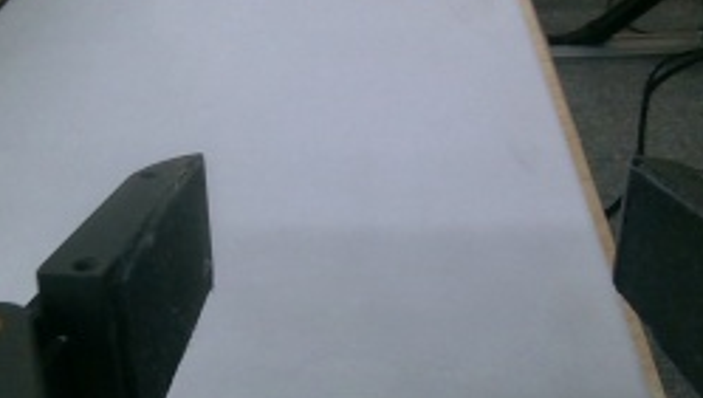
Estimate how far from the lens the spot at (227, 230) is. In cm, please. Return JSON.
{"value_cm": 17.0}

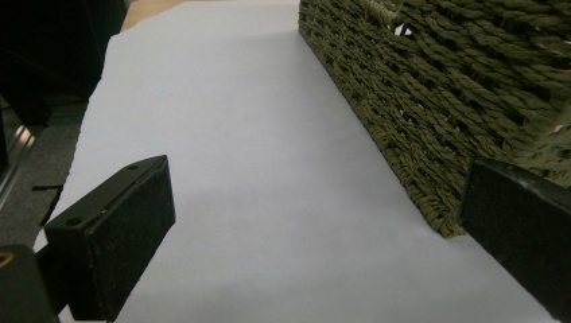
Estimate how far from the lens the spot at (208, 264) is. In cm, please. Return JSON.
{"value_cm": 16.5}

